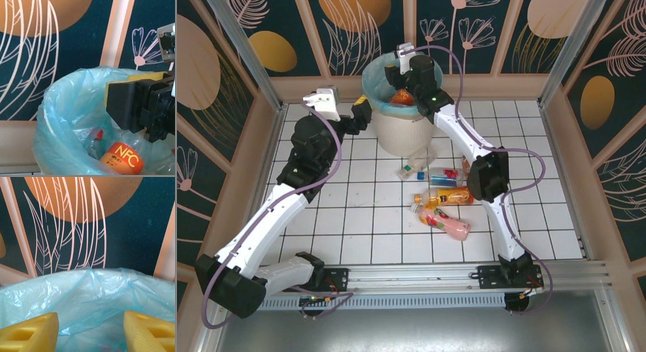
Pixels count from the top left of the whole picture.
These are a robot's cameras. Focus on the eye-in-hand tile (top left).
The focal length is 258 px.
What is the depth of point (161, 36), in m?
0.28
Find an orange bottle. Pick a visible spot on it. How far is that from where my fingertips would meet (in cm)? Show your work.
Where the fingertips would meet: at (100, 164), depth ≈ 9.4 cm
Orange bottle: at (123, 157), depth ≈ 37.1 cm
Forward = object depth - fingertip depth = 37.1 - 9.4 = 27.7 cm
Right of the fingertips ≈ 3.7 cm
Down from the fingertips ≈ 9.0 cm
Total distance = √(forward² + right² + down²) = √(27.7² + 3.7² + 9.0²) = 29.4 cm
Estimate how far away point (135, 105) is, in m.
0.29
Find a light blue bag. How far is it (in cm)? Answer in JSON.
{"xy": [52, 135], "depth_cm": 26.3}
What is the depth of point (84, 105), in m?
0.42
